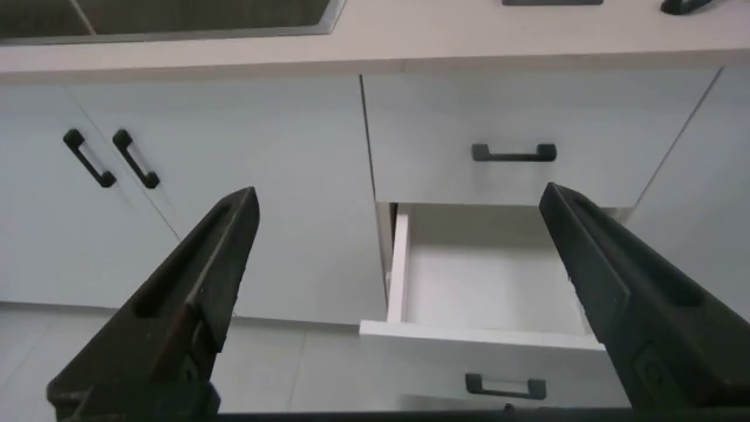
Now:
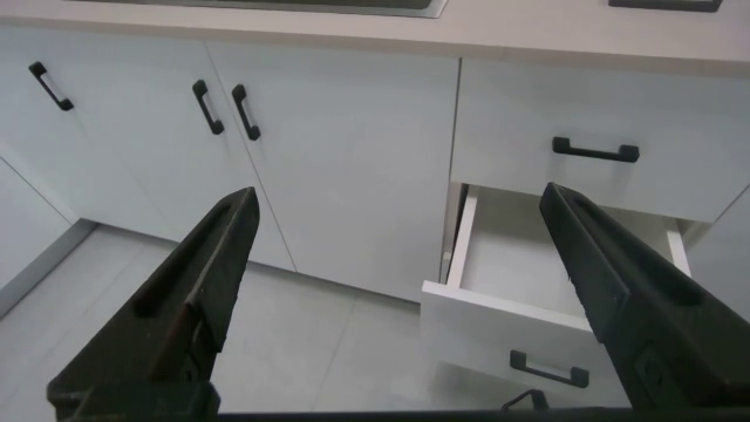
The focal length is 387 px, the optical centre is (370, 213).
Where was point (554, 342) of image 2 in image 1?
[506, 360]
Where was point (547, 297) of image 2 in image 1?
[494, 303]
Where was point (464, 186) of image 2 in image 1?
[393, 205]
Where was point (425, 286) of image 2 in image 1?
[363, 327]
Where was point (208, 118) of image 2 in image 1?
[91, 171]
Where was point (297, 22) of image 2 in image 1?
[172, 54]
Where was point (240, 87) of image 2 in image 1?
[122, 132]
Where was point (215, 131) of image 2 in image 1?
[104, 184]
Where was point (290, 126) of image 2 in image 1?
[190, 167]
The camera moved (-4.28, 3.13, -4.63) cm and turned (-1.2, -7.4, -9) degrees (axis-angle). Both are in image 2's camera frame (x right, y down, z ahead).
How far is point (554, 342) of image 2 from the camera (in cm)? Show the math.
Match in image 1: (506, 360)
Lens distortion: small
Without the rotation = (506, 360) rotated by (1.2, 7.4, 9) degrees = (538, 382)
Disparity in y = 382 - 342 = 40 px
Pixels from centre = 382 - 213 = 169 px
Depth = (focal length * move down - pixels from centre * move ahead) / disparity = (387 * 3.13 - 169 * (-4.63)) / 40 = (1211.31 - (-782.47)) / 40 = 1993.78 / 40 = 49.8 cm
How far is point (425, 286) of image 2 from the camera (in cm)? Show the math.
Match in image 1: (363, 327)
Lens distortion: small
Without the rotation = (363, 327) rotated by (1.2, 7.4, 9) degrees = (396, 320)
Disparity in y = 320 - 286 = 34 px
Pixels from centre = 320 - 213 = 107 px
Depth = (focal length * move down - pixels from centre * move ahead) / disparity = (387 * 3.13 - 107 * (-4.63)) / 34 = (1211.31 - (-495.41)) / 34 = 1706.72 / 34 = 50.2 cm
